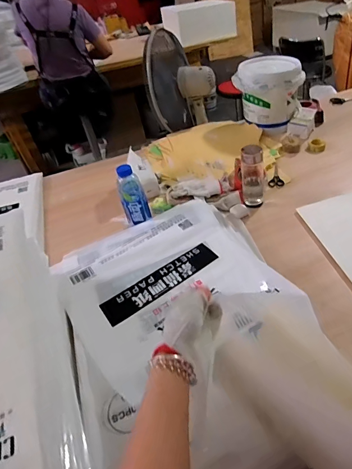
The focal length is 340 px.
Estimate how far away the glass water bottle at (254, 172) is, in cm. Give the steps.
Edge pixels: (251, 144), (254, 208)
Physical size across the line of sight ≈ 18.7 cm
Apparent size = √((254 − 251)² + (208 − 144)²) = 64 px
Depth = focal length × physical size ÷ apparent size = 340 × 18.7 ÷ 64 = 99.3 cm
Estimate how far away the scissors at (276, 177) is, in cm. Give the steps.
Edge pixels: (276, 163), (276, 187)
Physical size across the line of sight ≈ 8.2 cm
Apparent size = 187 − 163 = 24 px
Depth = focal length × physical size ÷ apparent size = 340 × 8.2 ÷ 24 = 116.2 cm
